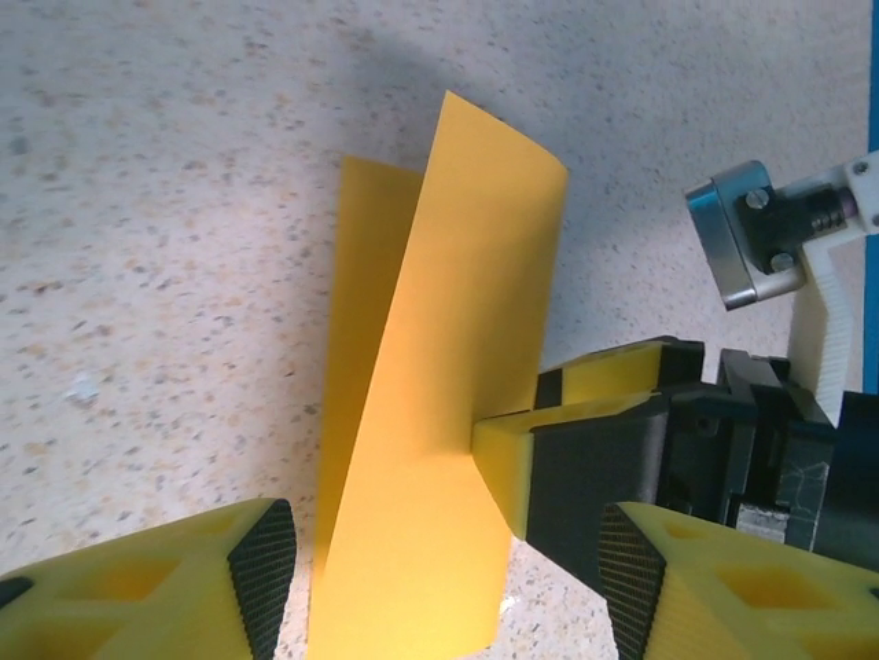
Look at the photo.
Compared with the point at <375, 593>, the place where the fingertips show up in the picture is higher.
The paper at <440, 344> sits 0.09 metres from the gripper's fingertips.
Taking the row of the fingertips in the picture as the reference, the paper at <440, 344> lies above it.
